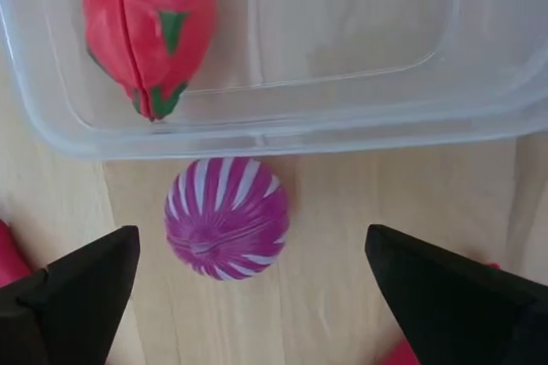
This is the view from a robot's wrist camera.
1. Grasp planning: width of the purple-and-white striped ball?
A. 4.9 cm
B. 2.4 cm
A.
